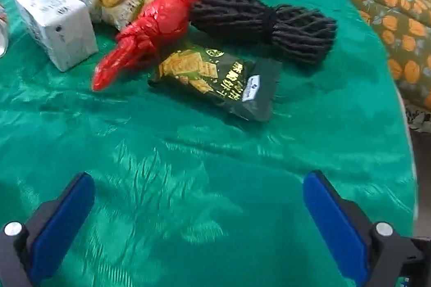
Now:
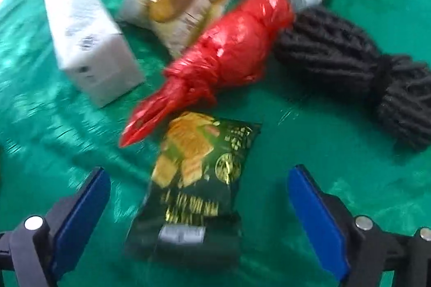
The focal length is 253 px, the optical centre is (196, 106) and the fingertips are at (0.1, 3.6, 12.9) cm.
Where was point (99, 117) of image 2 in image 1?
[62, 78]
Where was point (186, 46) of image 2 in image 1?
[129, 21]
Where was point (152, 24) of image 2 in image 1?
[103, 11]
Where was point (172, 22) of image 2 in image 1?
[119, 6]
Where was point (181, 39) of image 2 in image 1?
[126, 17]
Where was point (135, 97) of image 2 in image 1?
[91, 62]
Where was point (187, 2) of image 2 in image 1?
out of view
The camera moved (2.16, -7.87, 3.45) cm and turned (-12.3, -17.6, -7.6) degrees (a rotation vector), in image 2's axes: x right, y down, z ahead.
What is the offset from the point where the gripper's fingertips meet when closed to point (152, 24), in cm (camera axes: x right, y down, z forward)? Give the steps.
Same point in image 1: (103, 11)
Lens distortion: too large to triangulate
Estimated depth ≈ 15.5 cm
Right of the camera ≈ -2.9 cm
Down from the camera ≈ -5.3 cm
Offset = (right, down, depth) − fingertips = (-2.9, -5.3, 15.5) − (0.1, 3.6, 12.9) = (-3.0, -8.9, 2.6) cm
Between the fingers? no
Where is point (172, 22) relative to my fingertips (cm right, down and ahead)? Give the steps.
Same point in image 1: (119, 6)
Lens distortion: too large to triangulate
Estimated depth ≈ 14.5 cm
Right of the camera ≈ -1.4 cm
Down from the camera ≈ -5.0 cm
Offset = (right, down, depth) − fingertips = (-1.4, -5.0, 14.5) − (0.1, 3.6, 12.9) = (-1.5, -8.6, 1.6) cm
Between the fingers? no
